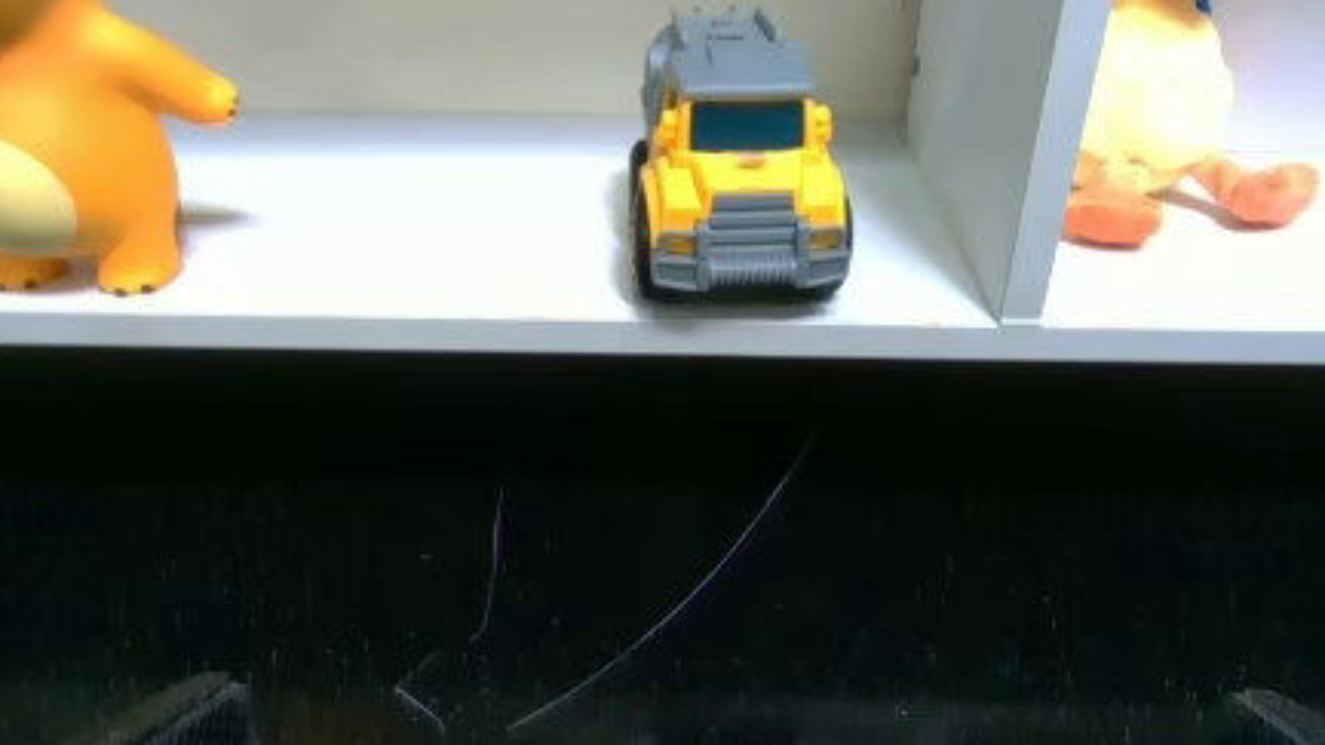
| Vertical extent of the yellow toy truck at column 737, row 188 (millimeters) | 70 |
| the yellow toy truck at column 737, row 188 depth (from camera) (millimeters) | 266 |
